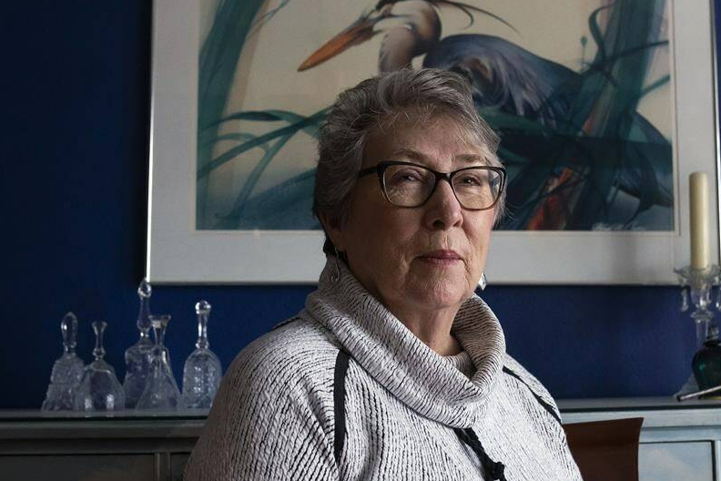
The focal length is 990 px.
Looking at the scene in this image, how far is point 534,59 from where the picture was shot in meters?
2.66

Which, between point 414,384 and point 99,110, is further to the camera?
point 99,110

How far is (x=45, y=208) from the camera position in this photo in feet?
8.59

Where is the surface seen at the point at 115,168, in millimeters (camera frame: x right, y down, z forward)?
(-641, -189, 2631)

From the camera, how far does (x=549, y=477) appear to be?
1446mm

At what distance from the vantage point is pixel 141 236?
2.61 meters

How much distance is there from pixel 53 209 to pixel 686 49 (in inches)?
68.8

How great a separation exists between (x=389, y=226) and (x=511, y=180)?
1.28 m

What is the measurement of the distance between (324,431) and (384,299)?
0.94ft

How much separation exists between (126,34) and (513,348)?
132 centimetres

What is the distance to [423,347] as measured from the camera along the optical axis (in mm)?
1340

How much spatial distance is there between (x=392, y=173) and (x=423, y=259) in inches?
5.1

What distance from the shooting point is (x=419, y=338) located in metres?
1.44

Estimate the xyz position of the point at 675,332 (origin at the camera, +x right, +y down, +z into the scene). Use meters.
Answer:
(0.85, 0.25, 2.64)

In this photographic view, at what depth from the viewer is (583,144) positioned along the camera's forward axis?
2.65 meters

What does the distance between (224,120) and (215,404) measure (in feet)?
4.79

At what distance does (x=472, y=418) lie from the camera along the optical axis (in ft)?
4.46

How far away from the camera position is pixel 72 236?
2.61 m

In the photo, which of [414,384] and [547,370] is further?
[547,370]

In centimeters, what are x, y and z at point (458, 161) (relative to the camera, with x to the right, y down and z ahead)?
(14, -11, 143)
